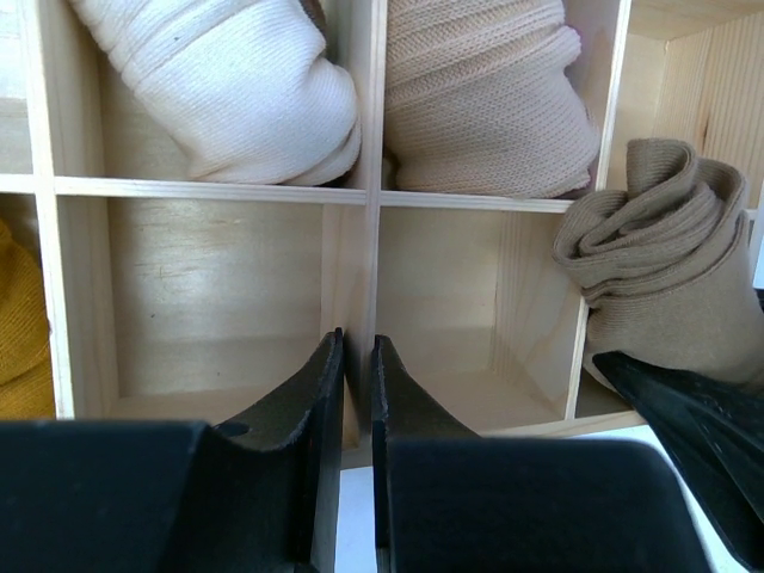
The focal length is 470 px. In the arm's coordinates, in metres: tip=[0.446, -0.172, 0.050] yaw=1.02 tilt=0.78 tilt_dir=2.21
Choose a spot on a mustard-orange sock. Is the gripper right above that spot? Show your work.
Mustard-orange sock: pixel (18, 324)
Spot straight below the gripper: (336, 322)
Gap right in the image ≈ -0.096 m
Gap up in the image ≈ 0.010 m
Image right, in the arm's axes = (cos(yaw), sin(yaw)) = (cos(1.02), sin(1.02)) = (0.523, 0.852)
Image up, in the arm's axes = (-sin(yaw), cos(yaw)) = (-0.852, 0.523)
Move = gap right × image right + gap up × image up = -0.096 × (0.523, 0.852) + 0.010 × (-0.852, 0.523) = (-0.059, -0.077) m
Goal = tip + move = (0.446, -0.172) + (-0.059, -0.077) = (0.387, -0.249) m
Length of the move = √((-0.059)² + (-0.077)²) = 0.097 m
Lined up (within 0.02 m)? 0.097 ≥ 0.02, so no
